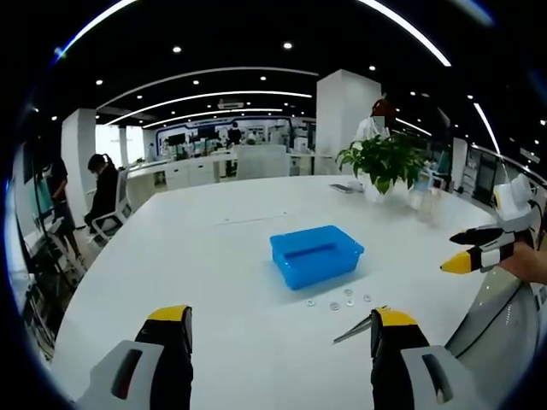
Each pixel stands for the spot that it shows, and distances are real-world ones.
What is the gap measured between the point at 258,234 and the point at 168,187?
2.412 metres

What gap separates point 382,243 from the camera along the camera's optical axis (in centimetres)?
45.4

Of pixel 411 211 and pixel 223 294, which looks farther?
pixel 411 211

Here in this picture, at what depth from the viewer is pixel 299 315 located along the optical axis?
0.872 feet

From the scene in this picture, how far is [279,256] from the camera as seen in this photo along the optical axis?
13.16 inches

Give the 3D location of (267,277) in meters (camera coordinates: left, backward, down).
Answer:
(0.029, -0.349, 0.111)

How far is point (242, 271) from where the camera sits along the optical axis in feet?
1.193

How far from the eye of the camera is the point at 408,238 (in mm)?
468

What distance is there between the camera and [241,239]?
0.474 metres

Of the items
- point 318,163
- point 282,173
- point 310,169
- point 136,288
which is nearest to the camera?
point 136,288

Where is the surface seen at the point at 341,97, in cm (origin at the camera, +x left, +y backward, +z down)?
(-95.8, -232.1, -201.6)

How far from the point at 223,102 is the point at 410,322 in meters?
5.658

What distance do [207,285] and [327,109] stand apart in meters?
3.374

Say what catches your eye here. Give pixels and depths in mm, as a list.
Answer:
- tweezers (355, 328): 233 mm
- washers (334, 305): 281 mm

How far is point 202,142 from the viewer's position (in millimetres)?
4430

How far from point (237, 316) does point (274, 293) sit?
82 millimetres

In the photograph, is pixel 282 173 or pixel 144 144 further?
pixel 144 144

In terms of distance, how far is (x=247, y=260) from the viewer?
1.298 feet
